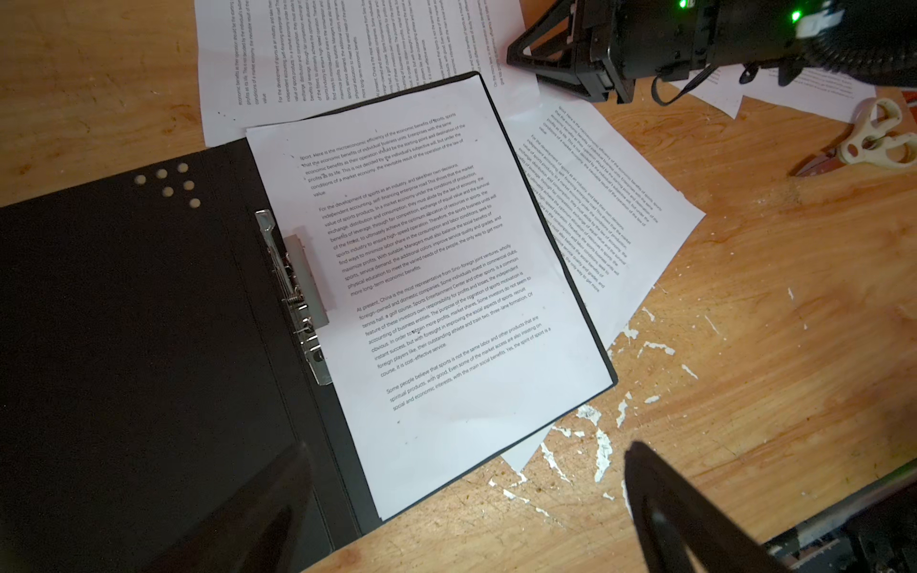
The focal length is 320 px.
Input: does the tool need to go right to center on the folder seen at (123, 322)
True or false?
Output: False.
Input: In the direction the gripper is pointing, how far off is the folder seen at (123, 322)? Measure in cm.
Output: ~13.5 centimetres.
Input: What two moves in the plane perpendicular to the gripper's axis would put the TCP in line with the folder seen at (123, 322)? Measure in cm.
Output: Left by 24.5 centimetres, down by 4.4 centimetres.
